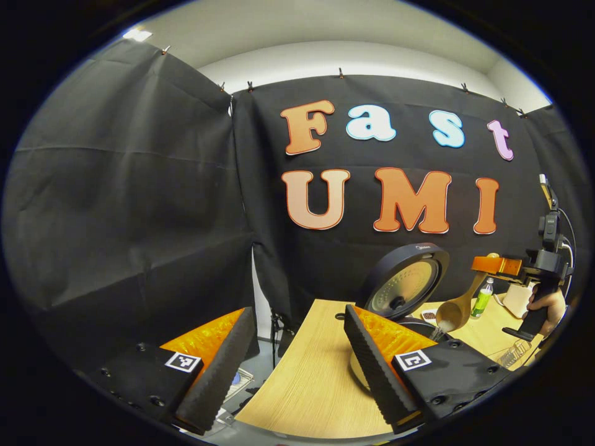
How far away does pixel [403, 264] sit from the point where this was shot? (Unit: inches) about 11.8 in
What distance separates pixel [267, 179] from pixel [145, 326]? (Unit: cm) about 92.6 cm
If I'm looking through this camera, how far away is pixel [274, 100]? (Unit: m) about 0.900 m
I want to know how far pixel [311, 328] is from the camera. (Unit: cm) about 64.9 cm
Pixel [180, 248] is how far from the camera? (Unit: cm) about 58.9 cm
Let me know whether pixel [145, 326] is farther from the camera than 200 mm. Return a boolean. true
